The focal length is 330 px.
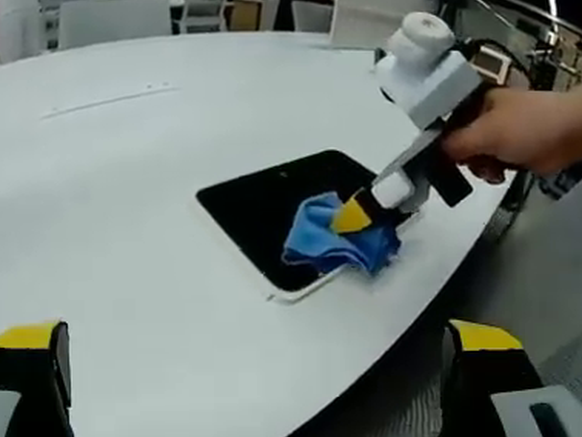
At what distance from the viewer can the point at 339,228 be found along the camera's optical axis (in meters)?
0.292

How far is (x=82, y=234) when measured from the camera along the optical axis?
274 millimetres

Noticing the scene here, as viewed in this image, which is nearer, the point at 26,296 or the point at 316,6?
the point at 26,296

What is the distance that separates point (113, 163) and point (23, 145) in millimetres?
189

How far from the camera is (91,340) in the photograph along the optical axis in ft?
0.654

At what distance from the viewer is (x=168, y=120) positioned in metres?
0.490

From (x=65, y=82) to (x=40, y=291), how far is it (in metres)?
0.642

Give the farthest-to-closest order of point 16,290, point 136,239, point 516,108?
point 136,239
point 16,290
point 516,108

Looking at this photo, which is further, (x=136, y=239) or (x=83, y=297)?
(x=136, y=239)

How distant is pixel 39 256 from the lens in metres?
0.241

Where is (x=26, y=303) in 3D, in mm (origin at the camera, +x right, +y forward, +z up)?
(-218, 202, -78)

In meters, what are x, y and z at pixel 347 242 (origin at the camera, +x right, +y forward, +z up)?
(0.051, 0.291, -0.022)

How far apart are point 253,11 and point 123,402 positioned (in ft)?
15.357

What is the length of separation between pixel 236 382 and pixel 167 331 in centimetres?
6.5

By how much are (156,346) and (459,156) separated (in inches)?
10.29

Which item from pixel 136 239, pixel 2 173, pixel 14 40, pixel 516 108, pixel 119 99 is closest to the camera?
pixel 516 108

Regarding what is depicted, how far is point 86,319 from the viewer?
211 millimetres

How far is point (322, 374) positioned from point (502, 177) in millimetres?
219

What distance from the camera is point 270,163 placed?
428mm

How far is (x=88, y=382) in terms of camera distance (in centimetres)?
17.4

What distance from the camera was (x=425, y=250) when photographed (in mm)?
344

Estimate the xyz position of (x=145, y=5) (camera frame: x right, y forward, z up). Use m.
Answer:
(-0.549, 0.983, 0.834)
